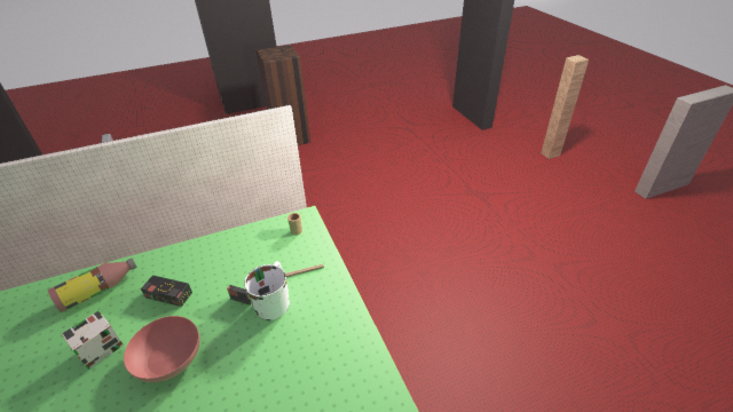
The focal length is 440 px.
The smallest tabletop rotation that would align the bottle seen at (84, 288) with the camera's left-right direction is 40°.
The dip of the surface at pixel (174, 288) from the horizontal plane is 1°.
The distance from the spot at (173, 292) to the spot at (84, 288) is 21.9 cm.
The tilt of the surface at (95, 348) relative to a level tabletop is 90°.
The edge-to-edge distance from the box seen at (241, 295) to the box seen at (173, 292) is 10.5 cm.
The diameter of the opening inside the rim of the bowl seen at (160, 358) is 15.0 cm.
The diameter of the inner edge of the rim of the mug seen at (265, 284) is 9.3 cm.
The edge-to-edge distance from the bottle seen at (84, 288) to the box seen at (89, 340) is 11.7 cm.
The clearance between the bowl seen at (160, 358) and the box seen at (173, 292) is 6.2 cm.
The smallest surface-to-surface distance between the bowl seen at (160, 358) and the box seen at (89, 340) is 4.3 cm.
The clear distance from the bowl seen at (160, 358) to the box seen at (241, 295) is 11.1 cm.
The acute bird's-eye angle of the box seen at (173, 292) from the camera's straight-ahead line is 72°.
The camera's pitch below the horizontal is 39°.
